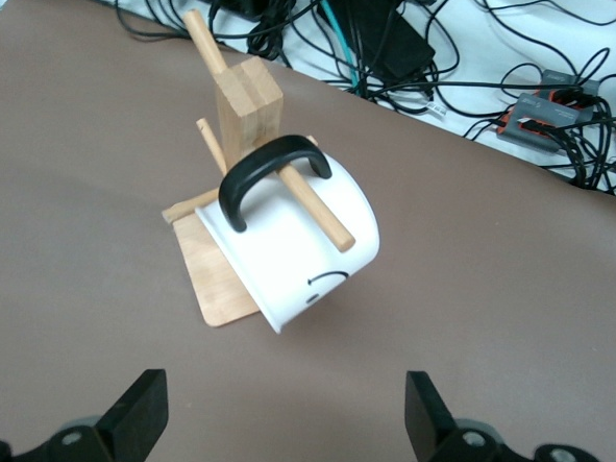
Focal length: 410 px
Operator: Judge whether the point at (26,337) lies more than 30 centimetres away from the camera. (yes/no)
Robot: Yes
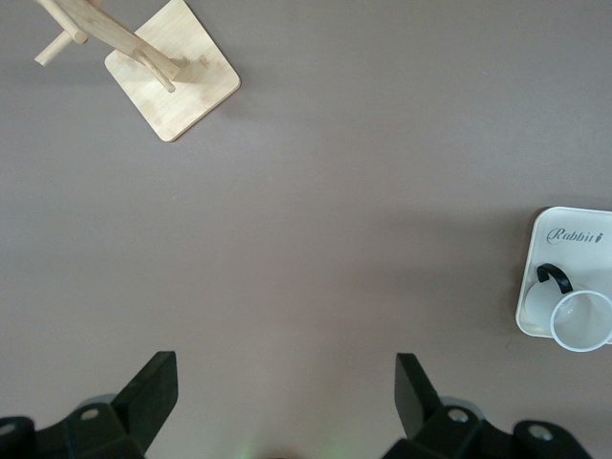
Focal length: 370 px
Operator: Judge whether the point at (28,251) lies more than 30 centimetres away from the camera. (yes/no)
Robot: Yes
